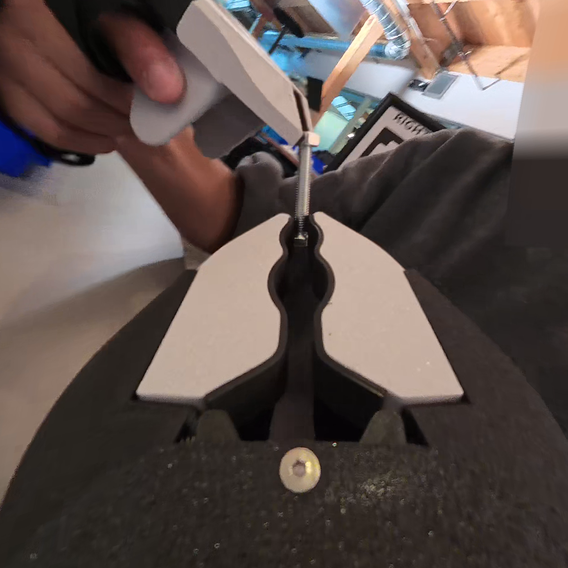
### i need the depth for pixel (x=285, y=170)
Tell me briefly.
Along the camera's viewing axis, pixel (x=285, y=170) is 241.3 centimeters out.

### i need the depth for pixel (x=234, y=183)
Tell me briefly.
Along the camera's viewing axis, pixel (x=234, y=183) is 37.1 centimeters out.

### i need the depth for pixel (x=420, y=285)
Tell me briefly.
Along the camera's viewing axis, pixel (x=420, y=285) is 8.8 centimeters out.

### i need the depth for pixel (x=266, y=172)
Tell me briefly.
Along the camera's viewing axis, pixel (x=266, y=172) is 38.1 centimeters out.

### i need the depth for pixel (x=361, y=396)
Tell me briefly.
Along the camera's viewing axis, pixel (x=361, y=396) is 6.9 centimeters out.

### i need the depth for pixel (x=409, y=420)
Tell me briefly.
Along the camera's viewing axis, pixel (x=409, y=420) is 6.3 centimeters out.

